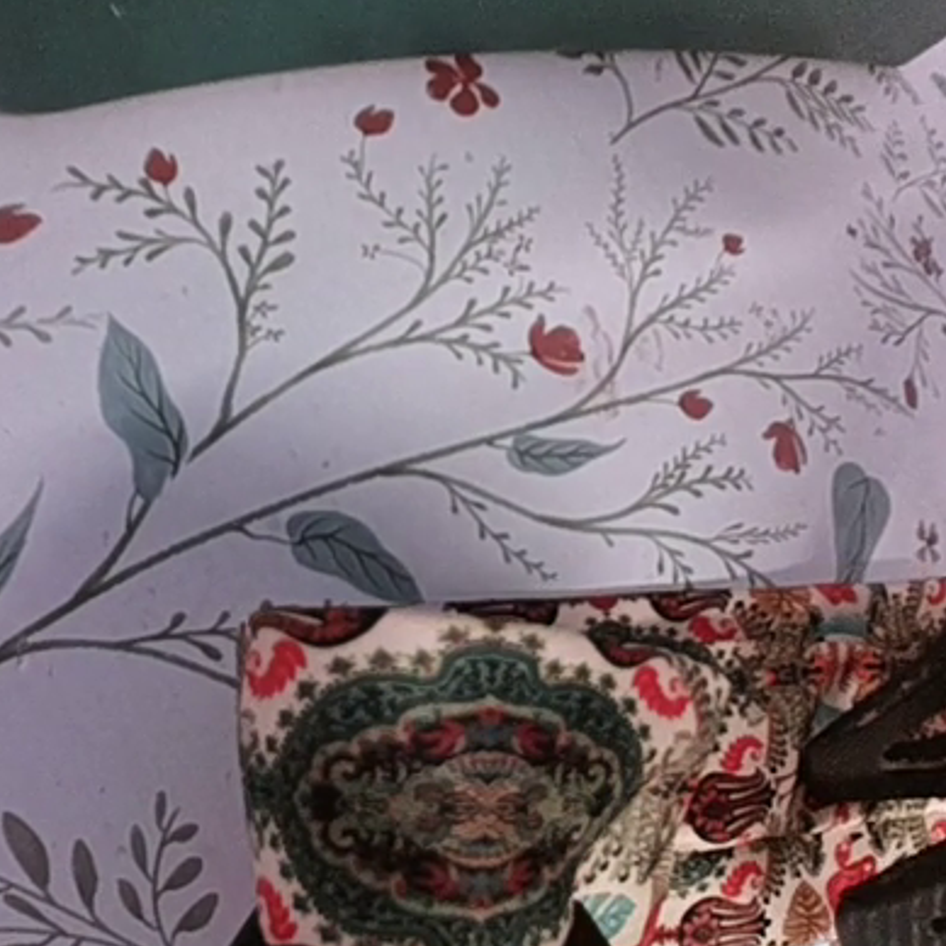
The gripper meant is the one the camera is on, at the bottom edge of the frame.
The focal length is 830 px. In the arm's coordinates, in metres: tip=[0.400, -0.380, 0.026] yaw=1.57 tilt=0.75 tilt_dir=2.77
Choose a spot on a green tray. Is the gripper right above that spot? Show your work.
Green tray: pixel (27, 30)
Going straight down, the gripper lands at: (421, 938)
Gap right in the image ≈ -0.062 m
Gap up in the image ≈ 0.121 m
Image right, in the arm's axes = (cos(yaw), sin(yaw)) = (cos(1.57), sin(1.57)) = (0.001, 1.000)
Image up, in the arm's axes = (-sin(yaw), cos(yaw)) = (-1.000, 0.001)
Move = gap right × image right + gap up × image up = -0.062 × (0.001, 1.000) + 0.121 × (-1.000, 0.001) = (-0.121, -0.062) m
Goal = tip + move = (0.400, -0.380) + (-0.121, -0.062) = (0.279, -0.442) m
Distance to move = √((-0.121)² + (-0.062)²) = 0.136 m
Lined up (within 0.02 m)? 0.136 ≥ 0.02, so no
